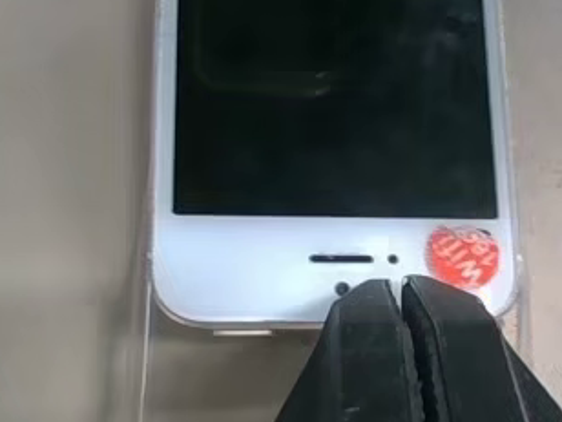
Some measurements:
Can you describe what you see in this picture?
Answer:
A white phone with a dark screen lies on a greyish surface, with a round red sticker near one corner and my dark gripper fingers reaching in at the lower right.
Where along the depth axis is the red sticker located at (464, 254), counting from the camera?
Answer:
~107 millimeters
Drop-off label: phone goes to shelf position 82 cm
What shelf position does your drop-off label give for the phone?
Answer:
82 cm
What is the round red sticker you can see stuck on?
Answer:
It is on the white front of the phone, near a corner.
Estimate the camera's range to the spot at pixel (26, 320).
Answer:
~112 millimeters
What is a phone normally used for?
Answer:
It is used for making calls, sending messages and running apps.
